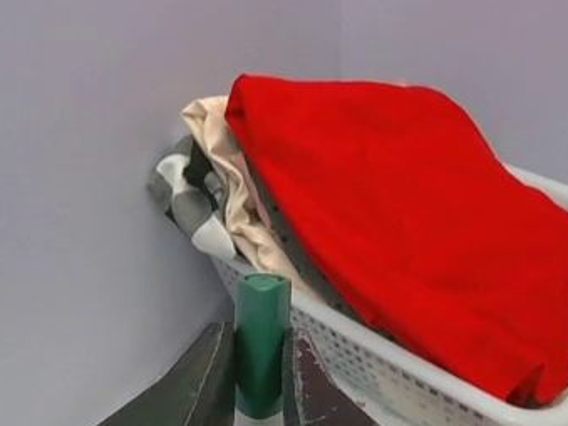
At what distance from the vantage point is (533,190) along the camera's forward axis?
0.545 meters

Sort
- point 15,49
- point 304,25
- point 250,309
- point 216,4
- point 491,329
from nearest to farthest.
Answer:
1. point 250,309
2. point 15,49
3. point 491,329
4. point 216,4
5. point 304,25

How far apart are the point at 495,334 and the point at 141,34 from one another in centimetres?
31.1

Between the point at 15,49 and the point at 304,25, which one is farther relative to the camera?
the point at 304,25

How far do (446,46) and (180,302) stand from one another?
399 mm

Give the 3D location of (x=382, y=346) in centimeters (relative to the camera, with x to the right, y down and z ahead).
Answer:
(6.2, 8.4, 41.0)

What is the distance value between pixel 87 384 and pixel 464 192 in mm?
328

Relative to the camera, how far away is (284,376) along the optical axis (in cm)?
12.4

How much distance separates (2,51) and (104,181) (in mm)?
121

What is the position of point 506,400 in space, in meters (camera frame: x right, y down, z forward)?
(0.144, 0.121, 0.415)

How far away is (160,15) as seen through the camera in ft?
1.555

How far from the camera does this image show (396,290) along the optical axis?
1.399 feet

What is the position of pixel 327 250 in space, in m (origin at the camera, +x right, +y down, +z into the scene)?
(0.029, 0.025, 0.434)

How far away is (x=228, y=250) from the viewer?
470 millimetres

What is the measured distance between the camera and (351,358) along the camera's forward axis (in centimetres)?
46.7

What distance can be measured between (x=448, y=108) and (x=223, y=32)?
0.213 meters

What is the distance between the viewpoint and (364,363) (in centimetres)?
46.0

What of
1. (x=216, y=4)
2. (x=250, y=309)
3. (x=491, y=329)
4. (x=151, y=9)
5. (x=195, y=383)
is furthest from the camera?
(x=216, y=4)

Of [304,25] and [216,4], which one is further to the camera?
[304,25]

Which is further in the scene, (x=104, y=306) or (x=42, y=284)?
(x=104, y=306)

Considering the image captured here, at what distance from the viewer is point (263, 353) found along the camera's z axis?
5.65 inches

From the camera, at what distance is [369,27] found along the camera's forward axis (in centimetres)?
74.4

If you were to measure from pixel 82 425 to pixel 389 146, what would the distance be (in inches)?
12.75
